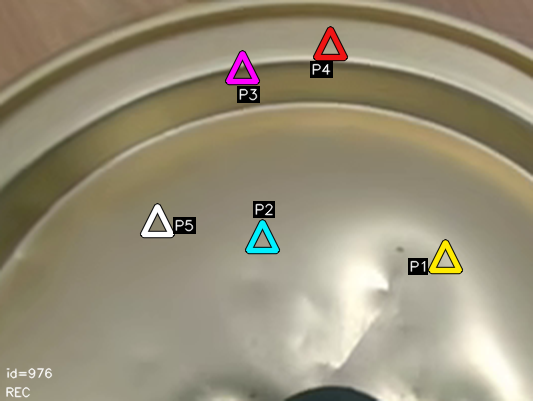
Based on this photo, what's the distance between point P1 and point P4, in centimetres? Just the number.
4.3

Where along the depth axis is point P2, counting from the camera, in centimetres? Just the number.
13.9

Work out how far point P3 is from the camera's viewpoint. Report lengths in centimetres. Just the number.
14.2

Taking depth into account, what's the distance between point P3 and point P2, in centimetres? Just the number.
3.0

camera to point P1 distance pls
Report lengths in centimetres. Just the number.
13.7

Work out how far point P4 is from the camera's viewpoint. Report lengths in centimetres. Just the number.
14.2

